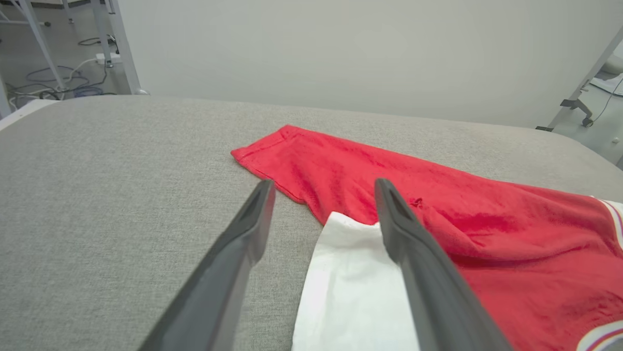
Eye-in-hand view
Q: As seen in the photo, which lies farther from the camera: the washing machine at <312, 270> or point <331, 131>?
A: I don't see a washing machine.
Q: Give the pixel coordinates of the garment.
A: <450, 209>
